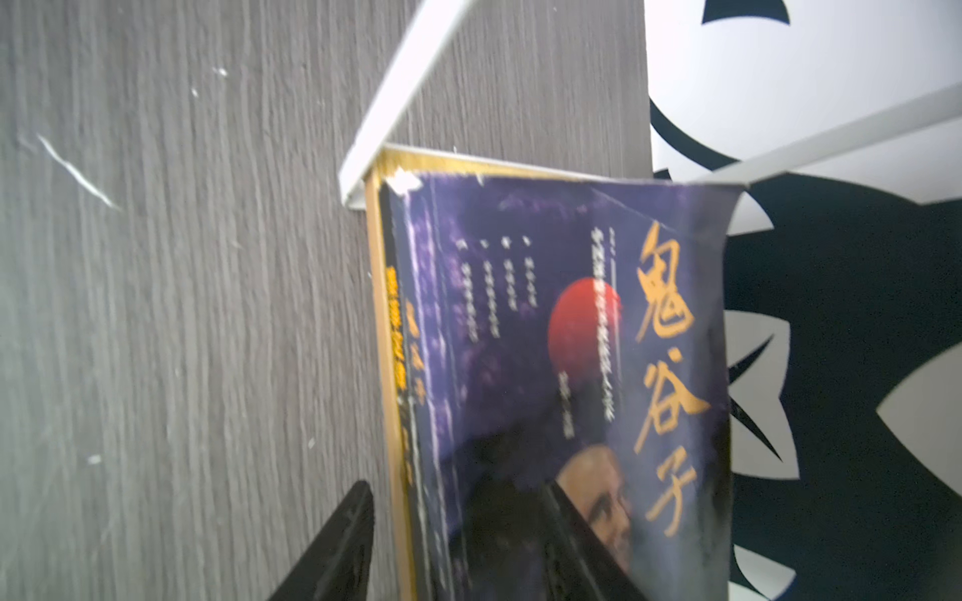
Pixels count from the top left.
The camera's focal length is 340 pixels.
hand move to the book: Right: 0.030 metres, up: 0.044 metres, forward: 0.043 metres
